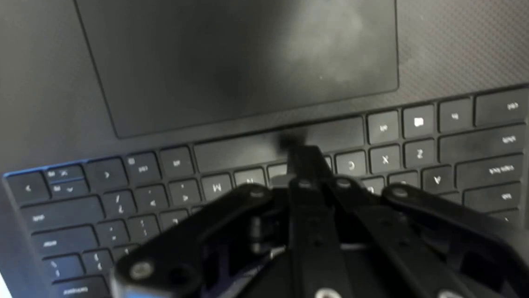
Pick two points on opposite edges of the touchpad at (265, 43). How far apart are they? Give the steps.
Real size ≈ 14.6 cm
Endpoints: (90, 49), (395, 40)
Size in the image = √((395 − 90)² + (49 − 40)²) = 305 px
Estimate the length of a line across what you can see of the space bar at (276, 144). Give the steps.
Real size ≈ 8.9 cm
Endpoints: (196, 159), (362, 130)
Size in the image = √((362 − 196)² + (159 − 130)²) = 169 px
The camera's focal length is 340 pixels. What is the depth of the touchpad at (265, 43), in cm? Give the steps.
Distance = focal length × real size ÷ size in the image = 340 × 14.6 ÷ 305 = 16.3 cm
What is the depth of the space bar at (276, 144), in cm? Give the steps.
Distance = focal length × real size ÷ size in the image = 340 × 8.9 ÷ 169 = 17.9 cm
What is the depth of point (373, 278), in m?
0.09
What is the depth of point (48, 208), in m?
0.19
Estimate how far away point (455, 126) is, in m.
0.18
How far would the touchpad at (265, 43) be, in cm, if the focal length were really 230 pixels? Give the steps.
Distance = focal length × real size ÷ size in the image = 230 × 14.6 ÷ 305 = 11.0 cm
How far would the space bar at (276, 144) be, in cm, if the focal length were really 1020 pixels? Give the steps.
Distance = focal length × real size ÷ size in the image = 1020 × 8.9 ÷ 169 = 53.7 cm
